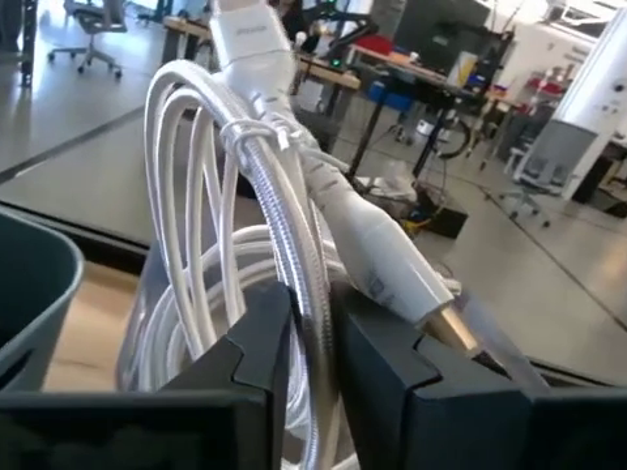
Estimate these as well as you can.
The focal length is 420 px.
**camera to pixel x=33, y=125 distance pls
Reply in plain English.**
The camera sees pixel x=33, y=125 at a depth of 8.4 ft.

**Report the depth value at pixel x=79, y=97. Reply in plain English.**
Looking through the camera, pixel x=79, y=97 is about 10.8 ft away.

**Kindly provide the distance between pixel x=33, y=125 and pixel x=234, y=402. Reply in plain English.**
A straight line from pixel x=33, y=125 to pixel x=234, y=402 would be 10.4 ft long.

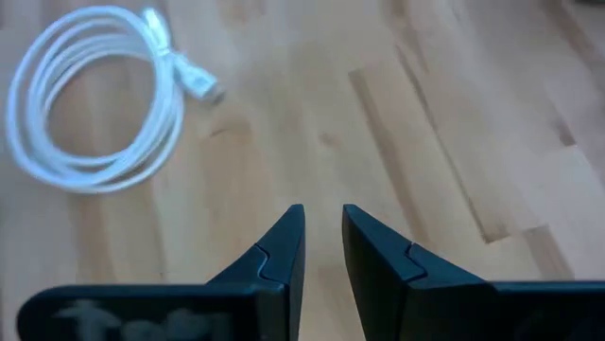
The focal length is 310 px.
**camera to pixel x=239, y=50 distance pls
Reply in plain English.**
The camera sees pixel x=239, y=50 at a depth of 0.9 ft.

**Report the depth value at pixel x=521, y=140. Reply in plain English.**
Looking through the camera, pixel x=521, y=140 is about 0.7 ft away.

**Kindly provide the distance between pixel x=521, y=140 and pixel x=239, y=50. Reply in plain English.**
A straight line from pixel x=521, y=140 to pixel x=239, y=50 would be 0.8 ft long.

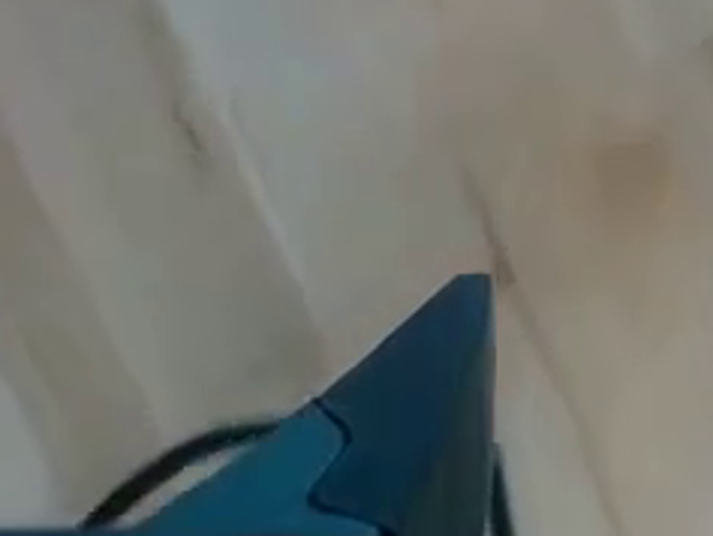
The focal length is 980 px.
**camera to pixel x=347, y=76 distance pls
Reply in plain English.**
The camera sees pixel x=347, y=76 at a depth of 0.7 ft.

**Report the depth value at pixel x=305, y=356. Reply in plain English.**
Looking through the camera, pixel x=305, y=356 is about 0.8 ft away.

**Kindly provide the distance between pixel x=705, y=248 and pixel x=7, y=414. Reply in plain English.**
A straight line from pixel x=705, y=248 to pixel x=7, y=414 would be 0.5 ft long.

